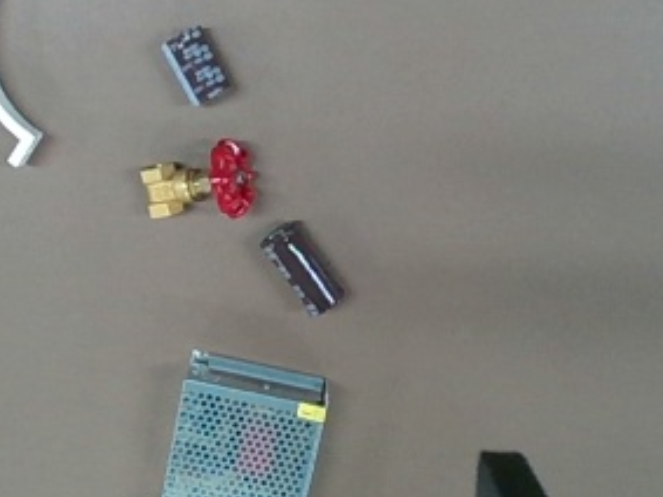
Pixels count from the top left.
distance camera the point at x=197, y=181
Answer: 60.9 cm
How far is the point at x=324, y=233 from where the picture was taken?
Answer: 63.6 cm
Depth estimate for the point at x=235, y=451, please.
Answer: 64.5 cm
